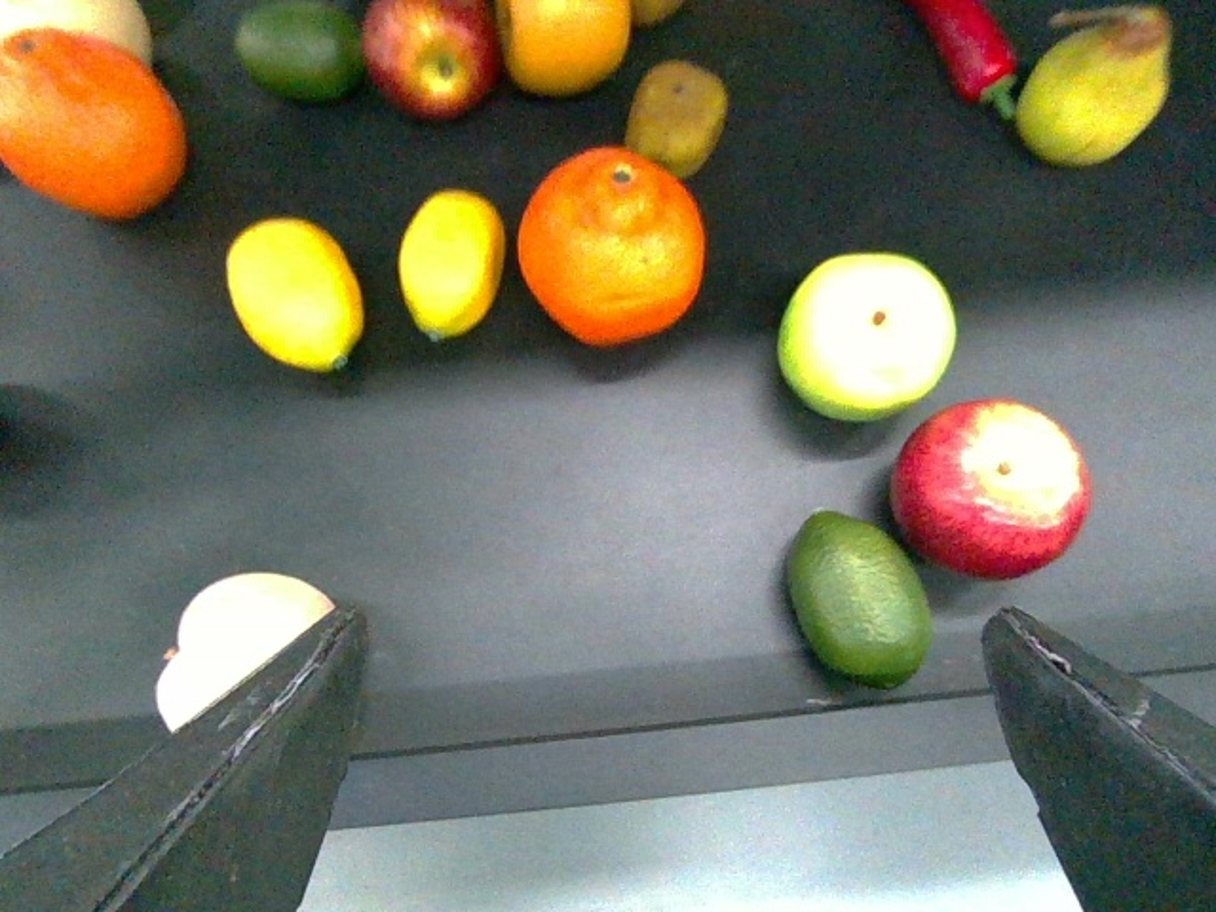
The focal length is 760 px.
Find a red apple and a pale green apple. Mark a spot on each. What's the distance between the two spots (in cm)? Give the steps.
Red apple: at (990, 487), depth ≈ 33.6 cm
Pale green apple: at (867, 335), depth ≈ 36.2 cm
Gap across the image ≈ 8.6 cm
Depth gap = 36.2 − 33.6 = 2.6 cm
Distance = √(gap across the image² + depth gap²) = √(8.6² + 2.6²) = 9.0 cm
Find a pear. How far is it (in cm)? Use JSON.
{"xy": [1093, 86], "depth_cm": 41.6}
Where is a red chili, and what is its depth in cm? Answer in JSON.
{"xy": [969, 42], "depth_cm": 47.0}
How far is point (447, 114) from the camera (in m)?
0.461
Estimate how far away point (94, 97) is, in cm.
40.4
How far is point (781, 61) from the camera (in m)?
0.493
